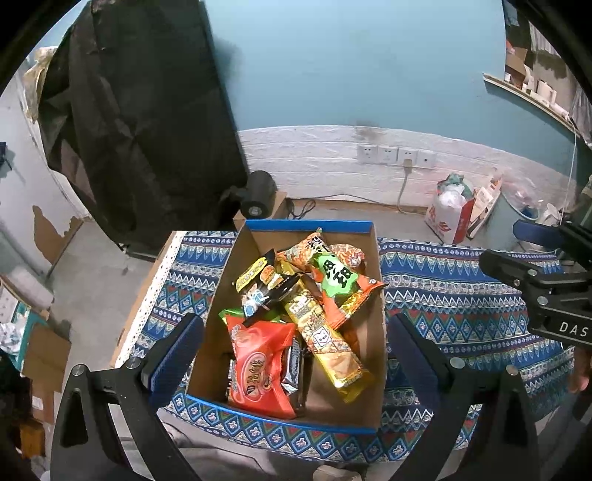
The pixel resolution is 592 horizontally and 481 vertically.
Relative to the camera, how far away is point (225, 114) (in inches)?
29.22

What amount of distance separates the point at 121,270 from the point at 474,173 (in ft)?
6.12

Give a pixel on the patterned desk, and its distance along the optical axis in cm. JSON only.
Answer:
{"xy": [463, 296], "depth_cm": 35.0}

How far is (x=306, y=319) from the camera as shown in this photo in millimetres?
276

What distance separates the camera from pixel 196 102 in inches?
22.50

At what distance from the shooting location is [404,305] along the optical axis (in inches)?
13.52

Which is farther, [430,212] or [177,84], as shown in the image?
[430,212]

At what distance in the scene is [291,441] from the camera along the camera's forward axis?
9.39 inches

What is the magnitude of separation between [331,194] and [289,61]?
0.63 metres

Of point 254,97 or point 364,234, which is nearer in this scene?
point 364,234

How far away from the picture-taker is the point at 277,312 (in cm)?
29.5

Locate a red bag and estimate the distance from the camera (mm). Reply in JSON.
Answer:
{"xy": [259, 370], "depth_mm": 243}

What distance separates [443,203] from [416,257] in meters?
0.47

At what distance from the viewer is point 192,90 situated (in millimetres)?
534

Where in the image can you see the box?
(370, 326)

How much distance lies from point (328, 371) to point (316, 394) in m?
0.10

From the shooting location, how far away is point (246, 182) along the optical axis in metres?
0.98

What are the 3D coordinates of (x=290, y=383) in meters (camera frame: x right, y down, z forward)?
(-0.006, 0.177, 0.264)

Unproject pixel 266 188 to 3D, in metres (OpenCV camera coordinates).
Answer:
(-0.120, -0.262, 0.948)

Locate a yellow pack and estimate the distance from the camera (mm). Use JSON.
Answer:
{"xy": [326, 340], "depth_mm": 251}

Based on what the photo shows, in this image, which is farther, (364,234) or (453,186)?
(453,186)

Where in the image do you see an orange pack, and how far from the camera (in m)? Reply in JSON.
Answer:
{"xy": [333, 281], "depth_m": 0.268}
